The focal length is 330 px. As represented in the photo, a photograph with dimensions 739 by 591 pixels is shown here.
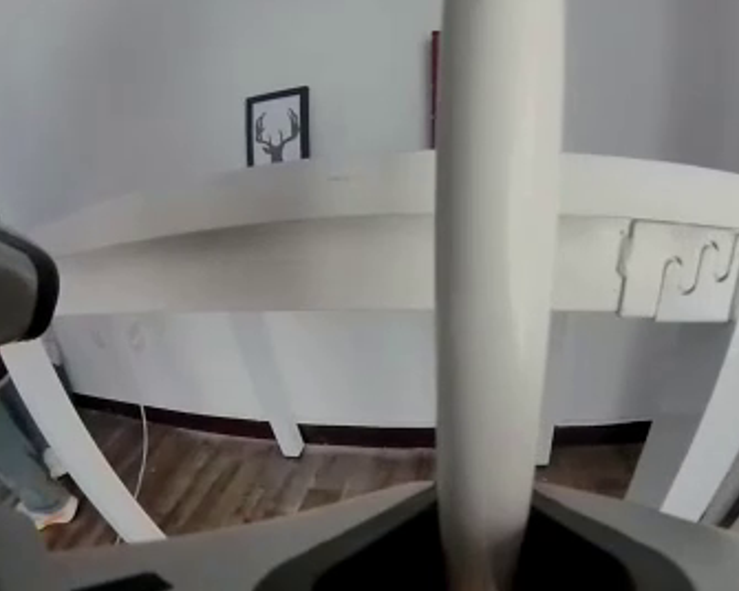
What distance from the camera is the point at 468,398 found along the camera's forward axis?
0.060m

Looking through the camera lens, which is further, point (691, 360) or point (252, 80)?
point (252, 80)

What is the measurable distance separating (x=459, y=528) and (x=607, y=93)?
0.770m

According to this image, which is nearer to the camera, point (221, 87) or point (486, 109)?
point (486, 109)

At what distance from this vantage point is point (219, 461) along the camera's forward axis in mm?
1004

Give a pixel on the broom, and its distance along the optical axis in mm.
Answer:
[495, 166], 50 mm

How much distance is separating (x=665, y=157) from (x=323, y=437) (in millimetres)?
1157

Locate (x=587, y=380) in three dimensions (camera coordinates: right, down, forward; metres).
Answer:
(0.542, 0.217, 0.699)

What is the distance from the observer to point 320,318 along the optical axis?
2.805ft

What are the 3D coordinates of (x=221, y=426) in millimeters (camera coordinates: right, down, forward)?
(-518, 423, 1113)

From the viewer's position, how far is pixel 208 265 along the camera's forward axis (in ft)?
0.605

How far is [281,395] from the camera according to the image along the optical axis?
0.962 m

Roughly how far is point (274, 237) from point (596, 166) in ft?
0.469

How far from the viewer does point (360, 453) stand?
3.096 feet

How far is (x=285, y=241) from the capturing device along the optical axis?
0.543 feet

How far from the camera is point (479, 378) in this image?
2.28 inches

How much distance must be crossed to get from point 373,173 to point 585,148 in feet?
2.137

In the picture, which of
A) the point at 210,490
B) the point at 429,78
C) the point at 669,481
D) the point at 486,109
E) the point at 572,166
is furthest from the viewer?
the point at 210,490
